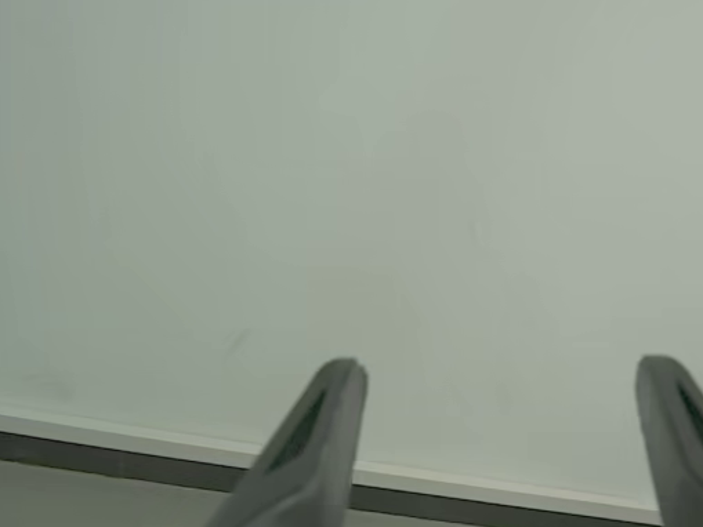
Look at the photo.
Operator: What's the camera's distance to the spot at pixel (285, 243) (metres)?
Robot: 0.646m, roughly.
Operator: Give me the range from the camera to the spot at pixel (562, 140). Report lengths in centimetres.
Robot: Looks like 58.1cm.
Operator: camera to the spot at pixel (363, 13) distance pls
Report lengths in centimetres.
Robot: Approximately 56.0cm.
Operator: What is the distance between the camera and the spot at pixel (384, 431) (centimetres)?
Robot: 72.4cm or so.
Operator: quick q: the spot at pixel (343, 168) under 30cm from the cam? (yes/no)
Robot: No.
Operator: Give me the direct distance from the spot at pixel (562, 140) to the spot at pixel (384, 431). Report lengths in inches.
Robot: They're about 14.1in apart.
